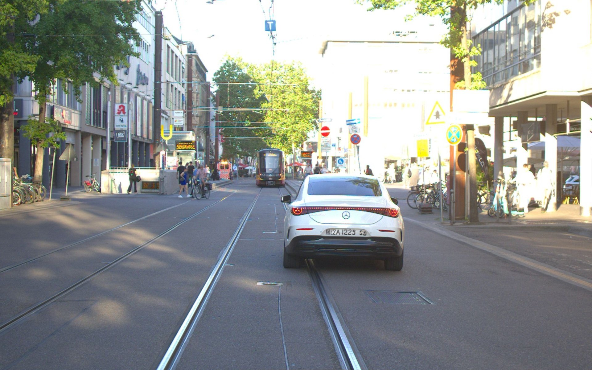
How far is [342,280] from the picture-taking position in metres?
14.8

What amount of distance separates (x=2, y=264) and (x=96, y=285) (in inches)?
132

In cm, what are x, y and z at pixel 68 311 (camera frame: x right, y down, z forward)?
(-241, 138, 1129)

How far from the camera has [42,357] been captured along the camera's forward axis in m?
8.44

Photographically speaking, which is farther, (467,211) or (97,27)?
(97,27)

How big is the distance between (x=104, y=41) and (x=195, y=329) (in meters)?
30.2

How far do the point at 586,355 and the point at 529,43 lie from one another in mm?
29782

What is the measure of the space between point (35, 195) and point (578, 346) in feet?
103

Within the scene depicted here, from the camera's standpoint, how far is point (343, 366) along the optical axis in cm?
838

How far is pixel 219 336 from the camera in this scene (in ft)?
31.8

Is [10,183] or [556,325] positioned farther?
[10,183]

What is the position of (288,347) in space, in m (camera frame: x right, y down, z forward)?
(-0.05, 1.42, 9.11)

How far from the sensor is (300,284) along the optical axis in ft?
46.6

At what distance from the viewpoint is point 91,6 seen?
38.9 meters

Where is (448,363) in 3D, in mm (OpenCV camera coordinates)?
(1245, 1455, 8511)

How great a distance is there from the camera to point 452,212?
1506 inches

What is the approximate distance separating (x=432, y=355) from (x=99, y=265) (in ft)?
28.8

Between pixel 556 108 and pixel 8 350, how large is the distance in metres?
31.3

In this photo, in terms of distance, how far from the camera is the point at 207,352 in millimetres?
8774

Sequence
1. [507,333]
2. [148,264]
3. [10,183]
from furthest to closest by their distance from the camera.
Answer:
1. [10,183]
2. [148,264]
3. [507,333]

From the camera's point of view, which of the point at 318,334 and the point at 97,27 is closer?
the point at 318,334

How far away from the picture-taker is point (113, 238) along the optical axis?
75.0 feet

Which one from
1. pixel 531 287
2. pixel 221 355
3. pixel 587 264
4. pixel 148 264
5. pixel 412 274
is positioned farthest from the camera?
pixel 587 264
